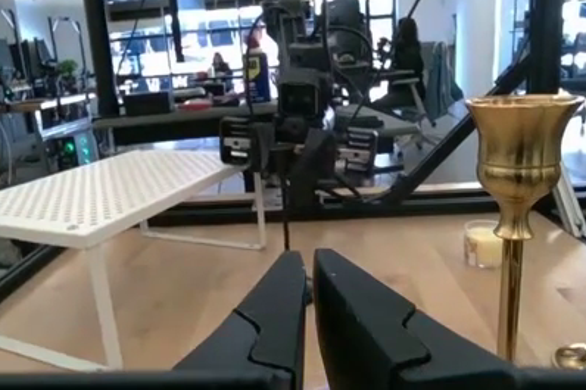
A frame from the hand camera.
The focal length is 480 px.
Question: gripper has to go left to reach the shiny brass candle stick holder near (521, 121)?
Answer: nope

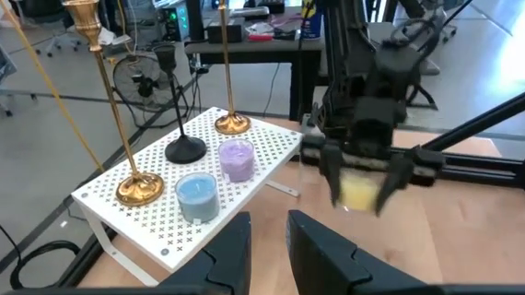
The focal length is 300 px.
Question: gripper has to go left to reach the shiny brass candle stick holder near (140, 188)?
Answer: yep

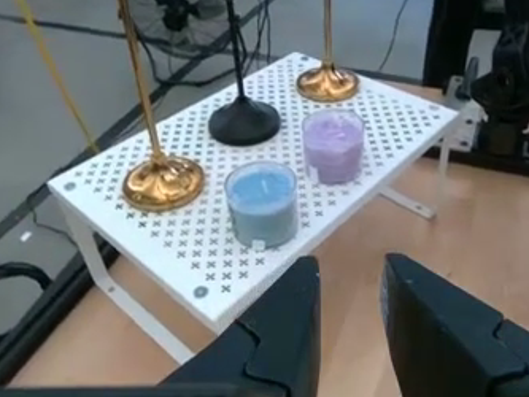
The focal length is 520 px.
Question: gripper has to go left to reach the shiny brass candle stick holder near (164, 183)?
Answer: yep

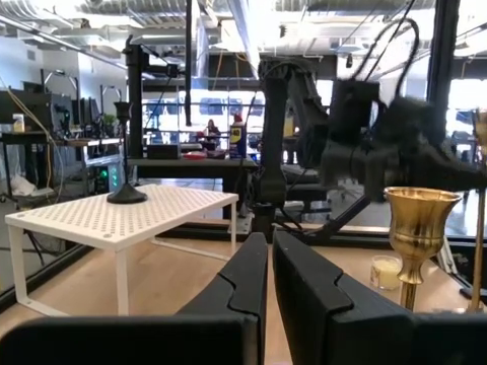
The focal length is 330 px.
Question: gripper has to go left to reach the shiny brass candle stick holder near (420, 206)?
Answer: nope

